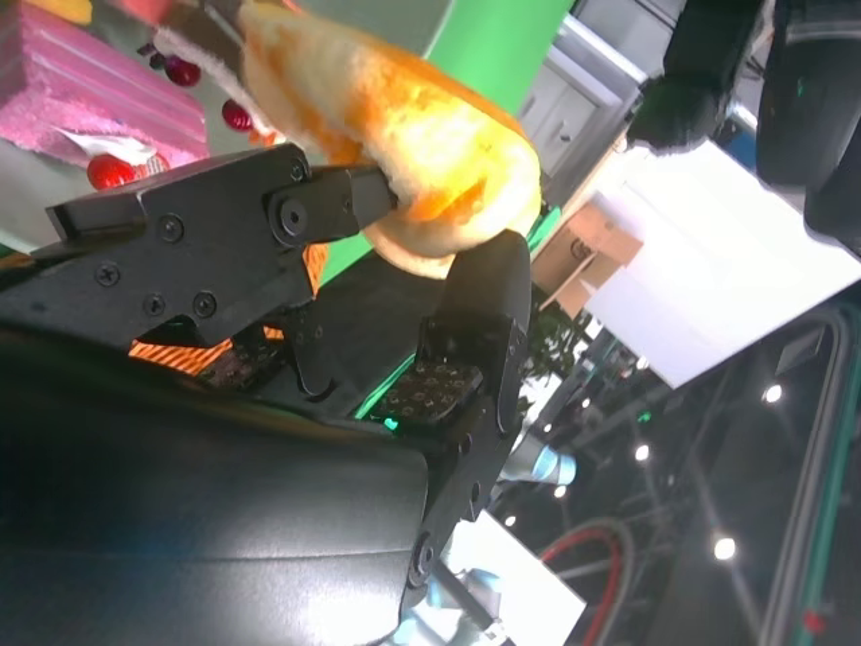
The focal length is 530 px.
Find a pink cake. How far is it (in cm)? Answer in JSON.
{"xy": [81, 96], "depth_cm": 15.8}
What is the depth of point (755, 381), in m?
5.372
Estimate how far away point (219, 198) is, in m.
0.096
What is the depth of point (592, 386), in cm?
605.8
